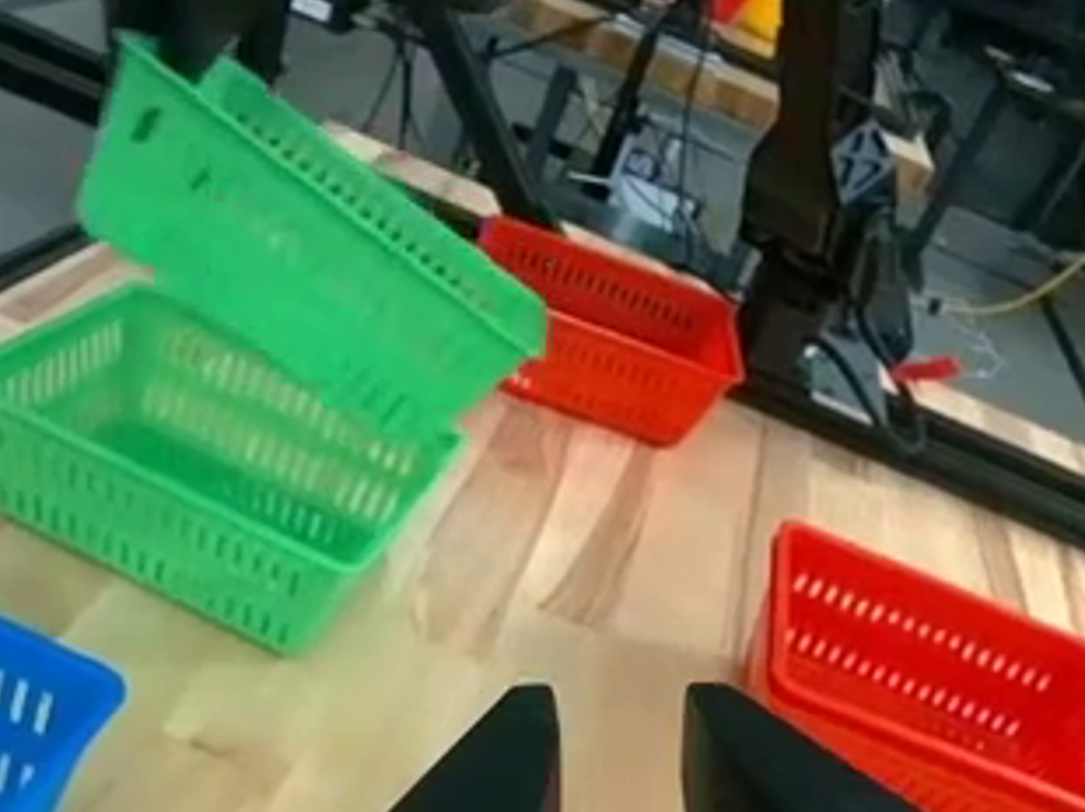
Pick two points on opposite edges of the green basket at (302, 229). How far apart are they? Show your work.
True size ≈ 14.4 cm
Edge pixels: (106, 104), (485, 393)
Apparent size = √((485 - 106)² + (393 - 104)²) = 477 px
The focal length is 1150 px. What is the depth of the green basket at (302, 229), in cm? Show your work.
Depth = focal length · true size / apparent size = 1150 · 14.4 / 477 = 34.7 cm
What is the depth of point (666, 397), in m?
0.608
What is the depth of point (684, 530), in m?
0.572
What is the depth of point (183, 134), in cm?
33.5
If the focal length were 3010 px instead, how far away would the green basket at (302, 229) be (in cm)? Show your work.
Depth = focal length · true size / apparent size = 3010 · 14.4 / 477 = 90.9 cm
